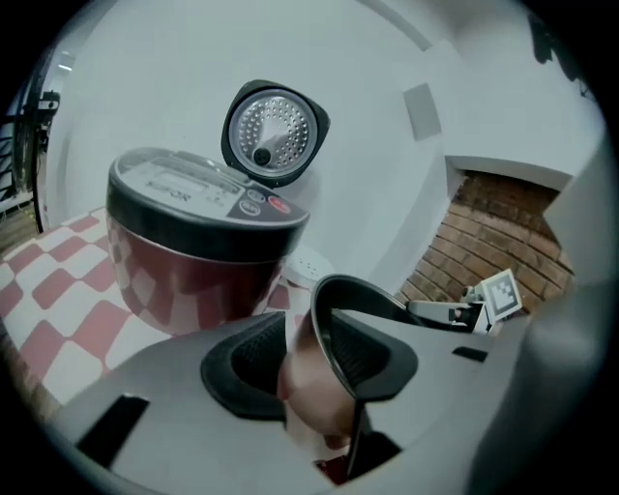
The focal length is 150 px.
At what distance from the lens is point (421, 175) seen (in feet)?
1.50

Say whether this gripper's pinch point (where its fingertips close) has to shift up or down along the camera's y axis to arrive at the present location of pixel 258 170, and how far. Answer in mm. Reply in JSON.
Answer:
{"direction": "up", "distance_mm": 257}

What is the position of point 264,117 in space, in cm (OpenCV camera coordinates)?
(-11.2, -33.2, 30.1)

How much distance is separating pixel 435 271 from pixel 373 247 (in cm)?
28.0

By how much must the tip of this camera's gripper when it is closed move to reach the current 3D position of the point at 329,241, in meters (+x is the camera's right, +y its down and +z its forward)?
(0.088, -0.068, 0.529)

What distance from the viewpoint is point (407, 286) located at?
0.57m

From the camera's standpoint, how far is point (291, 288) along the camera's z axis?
0.38m

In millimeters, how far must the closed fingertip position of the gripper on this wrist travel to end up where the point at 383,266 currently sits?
533

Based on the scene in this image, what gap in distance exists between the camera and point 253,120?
303 millimetres

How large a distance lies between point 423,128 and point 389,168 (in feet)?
0.84

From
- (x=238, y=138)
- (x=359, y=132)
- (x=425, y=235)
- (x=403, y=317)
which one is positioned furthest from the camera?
(x=425, y=235)

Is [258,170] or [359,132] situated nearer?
[258,170]

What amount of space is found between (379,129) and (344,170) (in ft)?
0.81

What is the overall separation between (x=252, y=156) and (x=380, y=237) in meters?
0.55

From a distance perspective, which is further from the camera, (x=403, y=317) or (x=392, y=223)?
(x=392, y=223)

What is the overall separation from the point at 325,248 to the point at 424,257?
0.45 m

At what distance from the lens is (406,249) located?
0.54 meters

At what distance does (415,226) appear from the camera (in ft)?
1.65

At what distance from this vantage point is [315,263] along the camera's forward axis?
0.57 m

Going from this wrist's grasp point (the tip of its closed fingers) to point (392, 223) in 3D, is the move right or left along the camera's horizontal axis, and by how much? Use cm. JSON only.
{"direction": "right", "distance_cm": 33.3}

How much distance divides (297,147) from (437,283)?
69.2 centimetres

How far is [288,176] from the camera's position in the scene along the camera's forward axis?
0.38 metres

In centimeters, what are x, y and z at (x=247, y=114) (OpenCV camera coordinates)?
(-15.7, -33.8, 28.8)

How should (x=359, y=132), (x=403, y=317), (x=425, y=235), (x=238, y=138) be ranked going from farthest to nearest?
(x=425, y=235) > (x=359, y=132) > (x=238, y=138) > (x=403, y=317)

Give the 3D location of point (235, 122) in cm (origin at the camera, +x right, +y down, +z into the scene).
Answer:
(-18.8, -31.9, 29.1)

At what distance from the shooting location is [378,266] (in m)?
0.55
